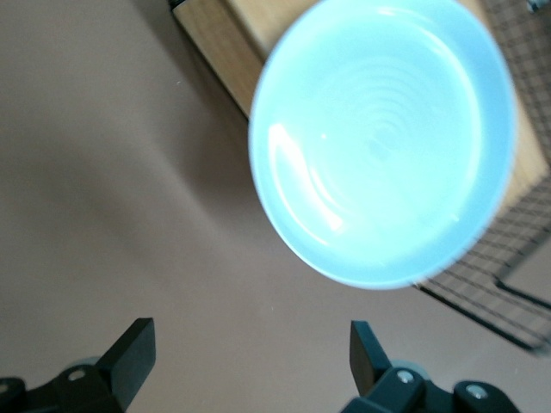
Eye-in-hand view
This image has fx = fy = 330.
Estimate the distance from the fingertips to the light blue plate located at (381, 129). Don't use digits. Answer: fifteen centimetres
